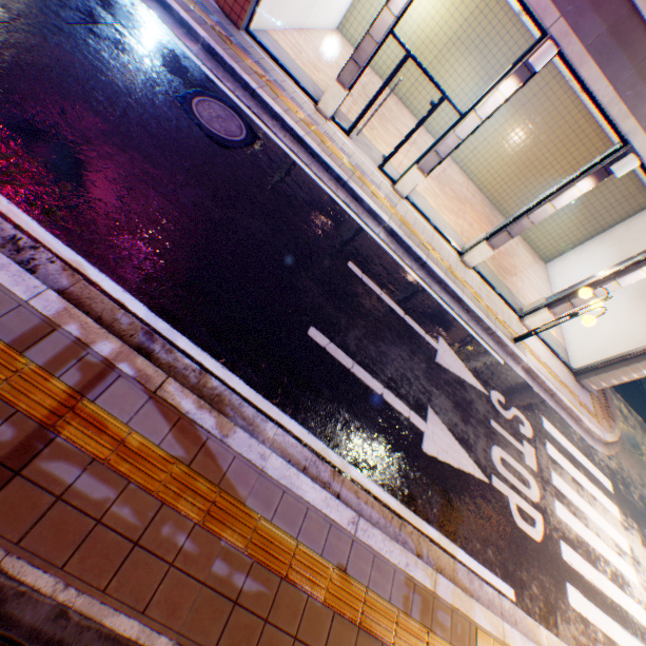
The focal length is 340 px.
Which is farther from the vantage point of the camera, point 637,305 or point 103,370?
point 637,305

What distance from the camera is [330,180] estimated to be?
7.87 metres

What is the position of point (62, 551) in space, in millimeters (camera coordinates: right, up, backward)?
(-1909, -1677, -2519)

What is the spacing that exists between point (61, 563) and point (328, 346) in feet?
12.4

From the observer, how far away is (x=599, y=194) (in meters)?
13.8

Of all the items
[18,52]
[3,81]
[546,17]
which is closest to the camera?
[3,81]

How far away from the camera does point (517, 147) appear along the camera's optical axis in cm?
1374

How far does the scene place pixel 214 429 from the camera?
3552 millimetres

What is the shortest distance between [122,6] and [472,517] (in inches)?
433

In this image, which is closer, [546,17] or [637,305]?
[546,17]

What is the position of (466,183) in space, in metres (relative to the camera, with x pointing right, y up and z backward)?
(6.25, 6.07, -14.54)

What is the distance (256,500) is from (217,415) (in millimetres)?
947

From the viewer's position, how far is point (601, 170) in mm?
7461

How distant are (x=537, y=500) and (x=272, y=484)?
626cm

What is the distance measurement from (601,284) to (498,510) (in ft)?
22.7

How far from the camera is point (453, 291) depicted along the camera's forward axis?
28.5 feet

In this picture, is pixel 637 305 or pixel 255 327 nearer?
pixel 255 327

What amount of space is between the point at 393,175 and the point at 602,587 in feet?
35.5

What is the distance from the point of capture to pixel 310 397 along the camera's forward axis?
15.5ft

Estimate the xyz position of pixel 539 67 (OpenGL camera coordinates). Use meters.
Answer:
(4.24, 5.00, -6.50)

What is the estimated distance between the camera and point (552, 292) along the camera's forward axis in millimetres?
14618

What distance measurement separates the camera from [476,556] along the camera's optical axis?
5.21m

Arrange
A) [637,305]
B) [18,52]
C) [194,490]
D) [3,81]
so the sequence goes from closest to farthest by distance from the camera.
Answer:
1. [194,490]
2. [3,81]
3. [18,52]
4. [637,305]
